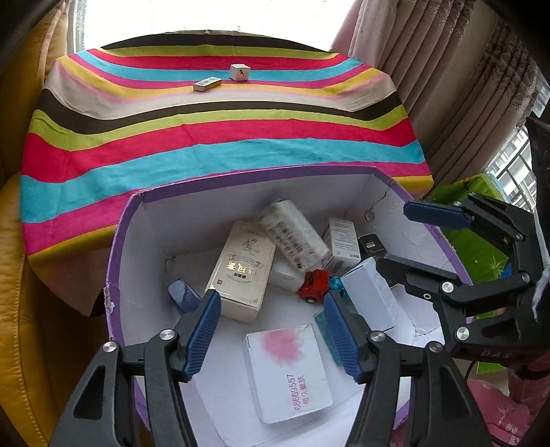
depth of the red toy car seen at [312, 285] (mm) = 231
the spot at pixel [127, 352] distance from viewpoint (mm) = 65
measured depth of the beige gold-lettered box seen at [244, 271] (mm) = 188
depth offset the striped tablecloth seen at [223, 144] relative to the long white printed box seen at [292, 237] (mm) = 38
Euclidean distance the long white printed box seen at [292, 237] to the striped tablecloth seen at [223, 144] (mm) = 152
the spot at pixel [181, 375] compared to the purple-rimmed carton seen at [240, 171], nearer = spot at pixel [181, 375]
measured depth of the spot at pixel [234, 274] (mm) = 186
